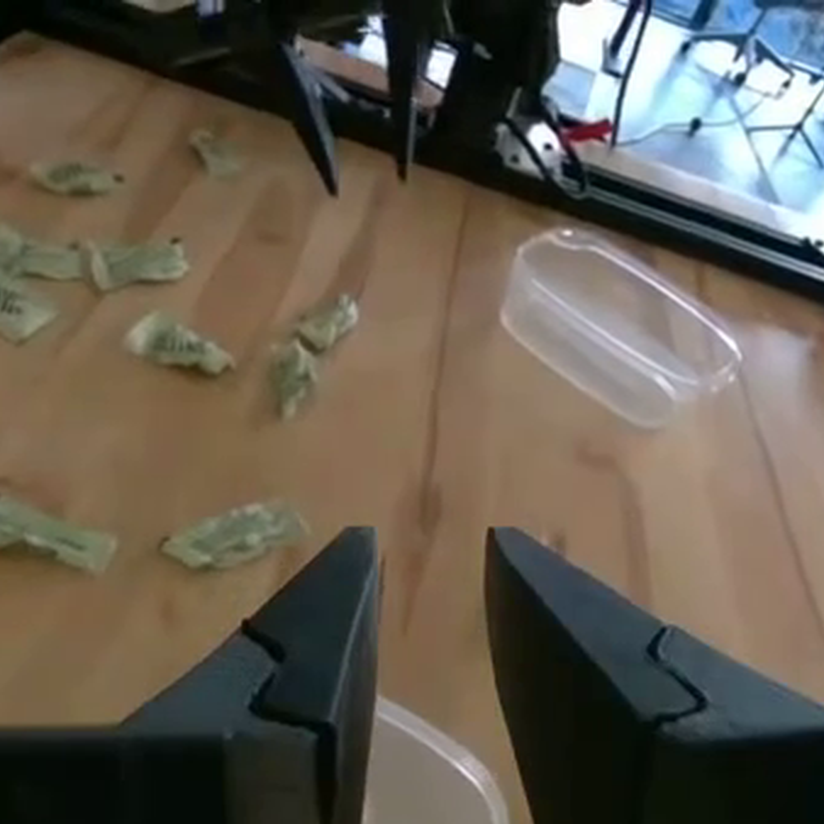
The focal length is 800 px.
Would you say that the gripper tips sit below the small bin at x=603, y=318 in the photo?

yes

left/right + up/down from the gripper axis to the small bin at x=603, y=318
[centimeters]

13.1 cm right; 5.1 cm down

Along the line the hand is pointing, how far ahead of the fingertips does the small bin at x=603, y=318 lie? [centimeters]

39.6 cm

